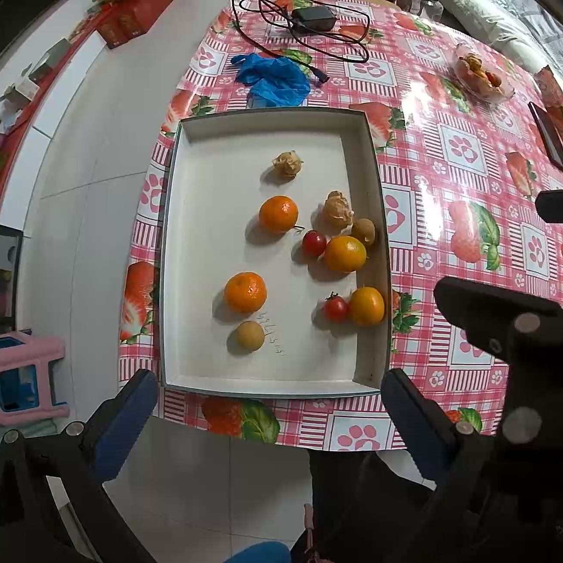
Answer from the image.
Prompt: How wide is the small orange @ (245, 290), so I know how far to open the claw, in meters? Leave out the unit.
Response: 0.035

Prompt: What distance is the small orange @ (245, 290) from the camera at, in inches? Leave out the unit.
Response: 8.8

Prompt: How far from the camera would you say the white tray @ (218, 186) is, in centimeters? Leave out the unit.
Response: 26.5

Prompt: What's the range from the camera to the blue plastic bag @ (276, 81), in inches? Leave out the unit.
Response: 10.3

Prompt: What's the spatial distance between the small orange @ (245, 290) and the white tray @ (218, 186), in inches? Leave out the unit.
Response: 4.9

